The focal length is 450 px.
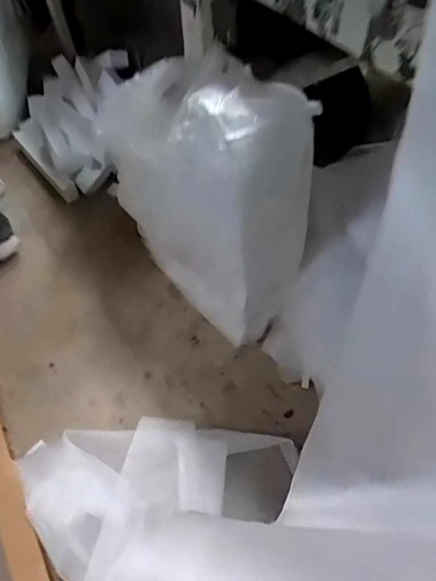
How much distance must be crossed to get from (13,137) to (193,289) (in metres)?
1.01

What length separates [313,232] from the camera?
3.680 feet

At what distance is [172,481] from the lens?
900 mm

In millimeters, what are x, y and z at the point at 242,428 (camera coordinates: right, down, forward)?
(56, 314, 1027)

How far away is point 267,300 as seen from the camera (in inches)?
41.34

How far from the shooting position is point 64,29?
1886 millimetres

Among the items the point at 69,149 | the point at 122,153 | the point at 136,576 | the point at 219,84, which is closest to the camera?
the point at 136,576

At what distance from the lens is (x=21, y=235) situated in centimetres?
139.7

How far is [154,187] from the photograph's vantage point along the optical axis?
0.98 meters

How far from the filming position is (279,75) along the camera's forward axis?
1.40m

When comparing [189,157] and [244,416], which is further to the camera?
[244,416]

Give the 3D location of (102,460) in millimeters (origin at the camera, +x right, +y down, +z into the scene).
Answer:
(-245, 361, 958)

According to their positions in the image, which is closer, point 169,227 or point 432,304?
point 432,304

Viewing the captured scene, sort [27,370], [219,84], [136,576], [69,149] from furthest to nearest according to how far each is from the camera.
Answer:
[69,149] → [27,370] → [219,84] → [136,576]

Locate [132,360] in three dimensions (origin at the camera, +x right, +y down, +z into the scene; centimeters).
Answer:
(-21.3, 17.3, 112.2)

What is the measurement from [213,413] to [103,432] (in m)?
0.25

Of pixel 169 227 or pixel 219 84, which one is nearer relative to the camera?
pixel 219 84

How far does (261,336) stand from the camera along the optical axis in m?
1.10

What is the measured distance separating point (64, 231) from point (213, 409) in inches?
31.45

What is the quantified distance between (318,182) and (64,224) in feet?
2.75

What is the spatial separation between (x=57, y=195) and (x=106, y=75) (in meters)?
0.42

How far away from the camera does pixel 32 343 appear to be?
1161mm

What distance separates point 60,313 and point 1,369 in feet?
0.64
